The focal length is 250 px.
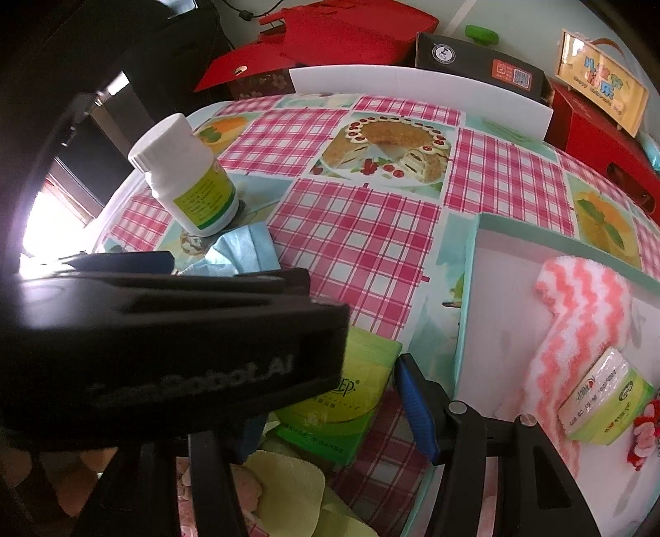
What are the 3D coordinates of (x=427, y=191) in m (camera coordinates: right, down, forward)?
(0.071, -0.076, 0.174)

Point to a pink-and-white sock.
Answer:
[578,314]

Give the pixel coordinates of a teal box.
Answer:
[470, 289]

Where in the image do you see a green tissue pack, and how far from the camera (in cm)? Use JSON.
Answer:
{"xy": [342, 409], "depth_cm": 10.1}

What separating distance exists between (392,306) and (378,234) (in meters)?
0.053

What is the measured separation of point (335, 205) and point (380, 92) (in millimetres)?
251

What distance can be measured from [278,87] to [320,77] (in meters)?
0.234

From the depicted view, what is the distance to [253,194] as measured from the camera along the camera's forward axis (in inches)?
8.30

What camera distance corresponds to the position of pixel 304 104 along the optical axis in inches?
10.34

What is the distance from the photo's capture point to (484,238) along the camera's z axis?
135 mm

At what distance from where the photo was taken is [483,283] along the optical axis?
0.440ft

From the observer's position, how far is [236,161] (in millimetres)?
238

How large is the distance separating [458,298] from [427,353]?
38 millimetres

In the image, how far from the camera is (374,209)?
0.581 feet

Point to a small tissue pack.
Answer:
[606, 397]

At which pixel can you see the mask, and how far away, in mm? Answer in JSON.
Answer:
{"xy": [243, 248], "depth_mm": 156}

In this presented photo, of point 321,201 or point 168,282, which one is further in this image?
point 321,201

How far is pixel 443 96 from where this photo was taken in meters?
0.243

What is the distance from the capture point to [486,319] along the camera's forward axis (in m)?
0.126

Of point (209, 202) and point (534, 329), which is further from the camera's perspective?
point (209, 202)

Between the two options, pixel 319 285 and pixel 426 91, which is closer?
pixel 319 285

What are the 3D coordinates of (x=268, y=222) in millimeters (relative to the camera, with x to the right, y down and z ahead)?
(-53, -55, 192)
